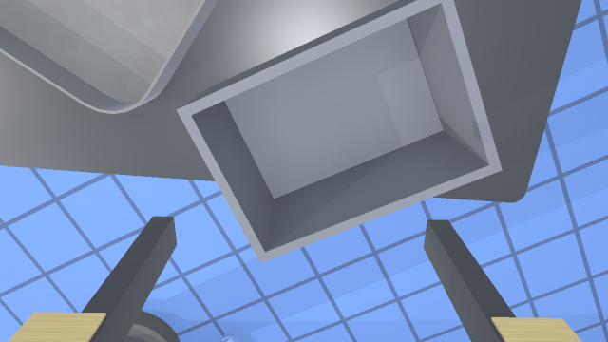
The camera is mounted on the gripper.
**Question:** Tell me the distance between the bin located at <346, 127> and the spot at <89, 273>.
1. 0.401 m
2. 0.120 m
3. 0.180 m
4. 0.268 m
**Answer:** 4

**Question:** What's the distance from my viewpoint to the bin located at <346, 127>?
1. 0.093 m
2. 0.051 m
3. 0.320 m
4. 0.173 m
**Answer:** 3

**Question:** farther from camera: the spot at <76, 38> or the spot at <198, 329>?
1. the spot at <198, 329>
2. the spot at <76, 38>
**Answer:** 1

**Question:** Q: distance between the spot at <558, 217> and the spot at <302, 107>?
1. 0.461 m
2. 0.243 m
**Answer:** 2

